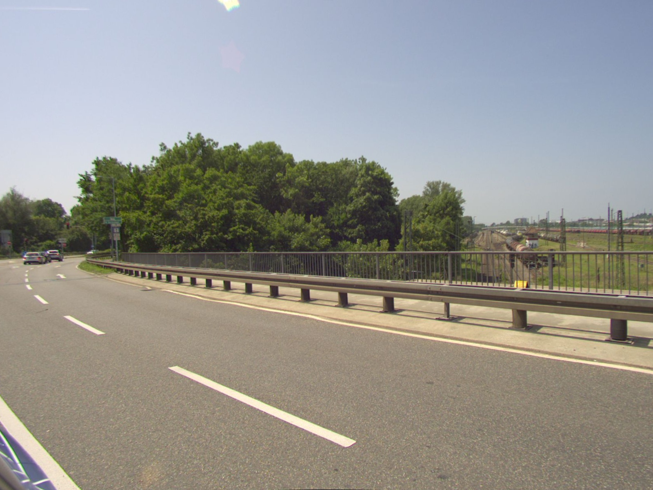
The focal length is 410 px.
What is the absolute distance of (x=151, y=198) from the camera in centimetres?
4181

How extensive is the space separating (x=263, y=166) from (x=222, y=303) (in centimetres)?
5111

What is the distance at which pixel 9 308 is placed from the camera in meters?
9.77

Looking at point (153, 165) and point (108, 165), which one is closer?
point (108, 165)

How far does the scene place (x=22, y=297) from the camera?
12.4 metres

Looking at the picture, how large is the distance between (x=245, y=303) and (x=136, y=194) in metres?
36.1

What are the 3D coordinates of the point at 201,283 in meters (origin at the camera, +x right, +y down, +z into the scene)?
(-4.52, 1.35, 14.74)

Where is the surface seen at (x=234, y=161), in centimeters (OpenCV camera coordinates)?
(-1331, -1180, 5938)

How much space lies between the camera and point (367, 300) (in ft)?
30.7

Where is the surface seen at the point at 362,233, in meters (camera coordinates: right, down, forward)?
(5.59, -1.69, 62.56)

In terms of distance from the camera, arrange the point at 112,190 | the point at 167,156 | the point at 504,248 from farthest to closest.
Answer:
the point at 167,156, the point at 112,190, the point at 504,248

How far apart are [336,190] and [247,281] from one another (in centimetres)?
5981

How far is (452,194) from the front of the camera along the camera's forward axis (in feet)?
251

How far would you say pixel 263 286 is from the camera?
1278 centimetres

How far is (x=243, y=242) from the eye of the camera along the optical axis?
39237mm

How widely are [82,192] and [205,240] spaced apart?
1238 inches

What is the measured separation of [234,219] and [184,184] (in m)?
7.77

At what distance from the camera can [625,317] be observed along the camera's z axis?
553 cm

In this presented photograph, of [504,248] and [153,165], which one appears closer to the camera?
[504,248]

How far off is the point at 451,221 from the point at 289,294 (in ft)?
212

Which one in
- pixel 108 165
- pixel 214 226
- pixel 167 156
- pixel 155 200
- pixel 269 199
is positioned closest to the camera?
pixel 214 226

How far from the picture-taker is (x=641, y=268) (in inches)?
291

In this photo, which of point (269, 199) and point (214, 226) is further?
point (269, 199)
